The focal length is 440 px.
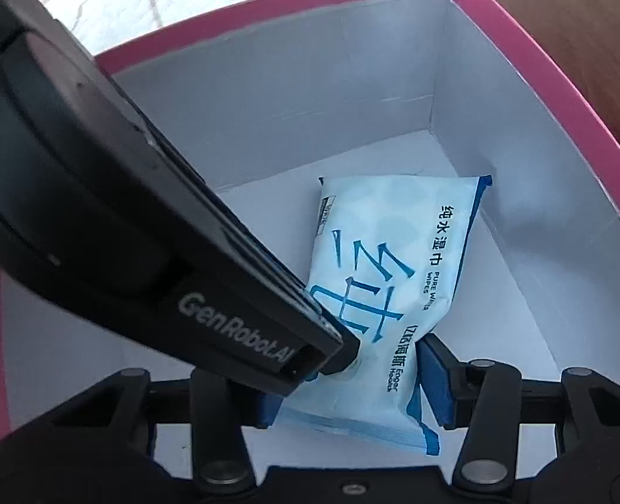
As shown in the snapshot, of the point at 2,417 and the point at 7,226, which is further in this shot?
the point at 2,417

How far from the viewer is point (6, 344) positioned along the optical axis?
0.704ft

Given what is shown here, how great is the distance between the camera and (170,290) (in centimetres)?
6.3

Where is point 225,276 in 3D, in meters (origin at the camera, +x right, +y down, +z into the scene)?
(-0.013, 0.004, 0.068)

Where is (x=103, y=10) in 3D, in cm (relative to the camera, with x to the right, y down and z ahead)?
(-19.1, -21.3, 32.0)

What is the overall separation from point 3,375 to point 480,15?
307 millimetres

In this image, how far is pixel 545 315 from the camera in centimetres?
17.7

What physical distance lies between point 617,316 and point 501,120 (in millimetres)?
91

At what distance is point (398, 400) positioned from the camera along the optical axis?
145 mm

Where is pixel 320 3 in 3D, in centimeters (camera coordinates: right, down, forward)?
(0.2, -10.0, 15.7)

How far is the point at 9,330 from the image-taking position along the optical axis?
218 millimetres

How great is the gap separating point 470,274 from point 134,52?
7.15 inches

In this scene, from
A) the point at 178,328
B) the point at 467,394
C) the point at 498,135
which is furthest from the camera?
the point at 498,135

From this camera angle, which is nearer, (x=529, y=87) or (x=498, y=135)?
(x=529, y=87)

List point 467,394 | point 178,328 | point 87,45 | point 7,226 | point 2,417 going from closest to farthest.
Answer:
point 7,226 < point 178,328 < point 467,394 < point 2,417 < point 87,45

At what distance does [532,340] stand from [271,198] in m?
0.155

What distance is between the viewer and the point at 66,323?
0.218 meters

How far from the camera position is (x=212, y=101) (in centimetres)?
18.7

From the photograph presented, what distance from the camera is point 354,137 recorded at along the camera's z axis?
0.238m

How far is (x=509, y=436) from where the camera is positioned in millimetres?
64

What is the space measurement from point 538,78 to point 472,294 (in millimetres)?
108

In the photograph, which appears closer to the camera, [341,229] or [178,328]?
[178,328]

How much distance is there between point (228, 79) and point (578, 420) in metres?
0.176
